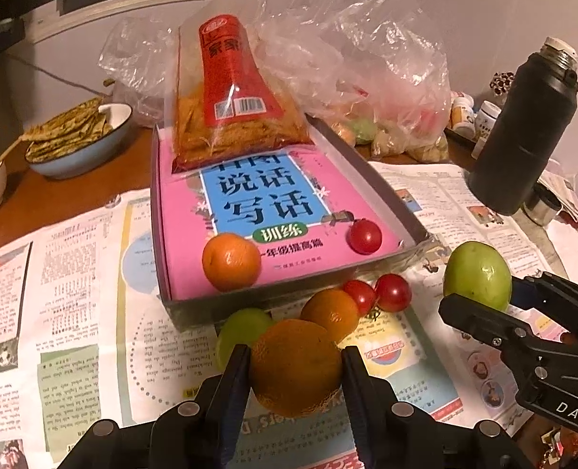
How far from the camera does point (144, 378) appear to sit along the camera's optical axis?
167 mm

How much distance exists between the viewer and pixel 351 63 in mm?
329

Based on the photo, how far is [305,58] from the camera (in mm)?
330

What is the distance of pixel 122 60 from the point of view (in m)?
0.343

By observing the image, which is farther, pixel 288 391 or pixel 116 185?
pixel 116 185

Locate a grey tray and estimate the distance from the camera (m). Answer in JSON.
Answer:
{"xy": [405, 219], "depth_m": 0.269}

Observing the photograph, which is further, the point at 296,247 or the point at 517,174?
the point at 517,174

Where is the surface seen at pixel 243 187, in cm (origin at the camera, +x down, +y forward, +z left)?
(-5.0, 30.7, 4.8)

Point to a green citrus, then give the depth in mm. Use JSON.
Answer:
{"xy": [238, 328], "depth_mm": 168}

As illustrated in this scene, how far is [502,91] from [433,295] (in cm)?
65.0

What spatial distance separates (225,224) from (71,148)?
11.12 inches

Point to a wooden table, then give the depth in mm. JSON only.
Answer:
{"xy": [67, 190], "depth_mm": 310}

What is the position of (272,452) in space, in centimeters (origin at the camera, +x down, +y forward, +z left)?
(13.2, 14.4, 1.1)

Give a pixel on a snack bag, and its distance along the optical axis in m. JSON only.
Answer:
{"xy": [234, 109], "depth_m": 0.314}

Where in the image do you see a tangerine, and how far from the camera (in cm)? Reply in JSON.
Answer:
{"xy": [331, 312], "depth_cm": 18.2}

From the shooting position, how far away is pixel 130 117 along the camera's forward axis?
0.359m

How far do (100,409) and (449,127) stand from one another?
2.329 ft

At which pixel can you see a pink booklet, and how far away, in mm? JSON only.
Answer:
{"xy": [258, 200], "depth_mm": 295}

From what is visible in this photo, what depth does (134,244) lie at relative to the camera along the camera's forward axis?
252 mm

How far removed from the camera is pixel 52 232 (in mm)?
255

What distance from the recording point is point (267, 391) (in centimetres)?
9.3

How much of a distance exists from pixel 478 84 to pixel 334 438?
0.958 m

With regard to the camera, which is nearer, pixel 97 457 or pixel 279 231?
pixel 97 457
